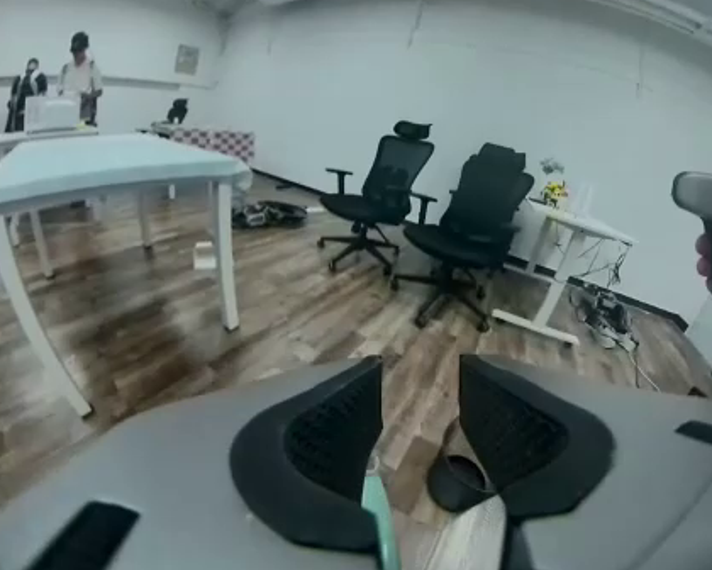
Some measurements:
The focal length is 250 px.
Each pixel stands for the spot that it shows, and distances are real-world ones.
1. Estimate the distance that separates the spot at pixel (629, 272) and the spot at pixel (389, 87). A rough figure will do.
333 centimeters
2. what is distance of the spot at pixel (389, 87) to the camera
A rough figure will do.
236 centimeters
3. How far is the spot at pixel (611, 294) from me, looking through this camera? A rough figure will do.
149 centimeters
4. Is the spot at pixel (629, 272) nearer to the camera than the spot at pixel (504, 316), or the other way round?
The spot at pixel (504, 316)
